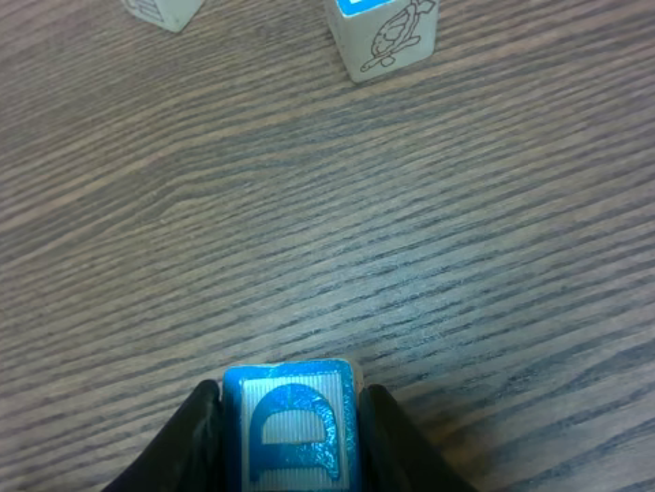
Operator: Would the cream cube near [384, 29] have a bigger row number than the blue end block near [287, 401] in an image array where row 0 is the top?
Robot: no
Operator: Using a depth slice that isolates whichever of the blue end block near [287, 401] and the cream cube near [384, 29] is nearer, would the slice contain the cream cube near [384, 29]?
Robot: no
